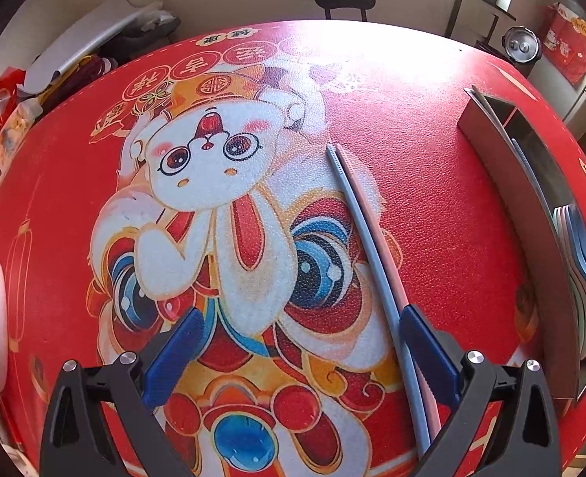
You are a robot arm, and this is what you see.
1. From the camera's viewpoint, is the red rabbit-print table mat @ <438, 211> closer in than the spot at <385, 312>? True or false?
False.
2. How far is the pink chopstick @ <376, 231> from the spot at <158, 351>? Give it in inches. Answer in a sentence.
The distance of the pink chopstick @ <376, 231> from the spot at <158, 351> is about 5.0in.
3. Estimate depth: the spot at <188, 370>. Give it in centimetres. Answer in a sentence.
The camera is separated from the spot at <188, 370> by 11.0cm.
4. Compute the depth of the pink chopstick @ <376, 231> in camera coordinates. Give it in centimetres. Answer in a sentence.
Measured from the camera, the pink chopstick @ <376, 231> is 13.7cm away.
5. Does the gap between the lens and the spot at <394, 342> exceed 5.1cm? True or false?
True.
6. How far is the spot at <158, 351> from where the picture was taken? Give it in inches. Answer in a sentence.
In camera coordinates, the spot at <158, 351> has a depth of 3.0in.
